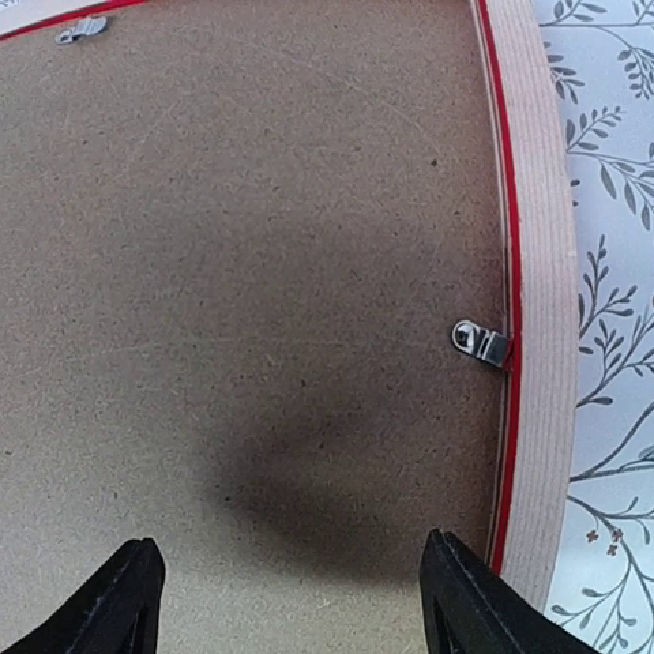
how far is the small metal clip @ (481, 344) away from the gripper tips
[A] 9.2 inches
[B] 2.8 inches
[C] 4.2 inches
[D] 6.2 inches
B
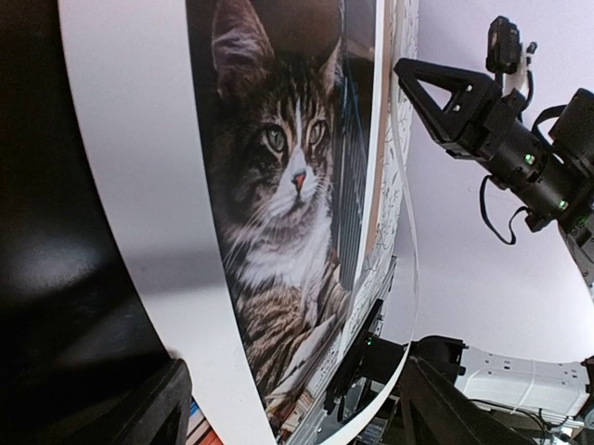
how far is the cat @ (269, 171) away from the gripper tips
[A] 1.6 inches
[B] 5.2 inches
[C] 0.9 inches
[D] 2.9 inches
D
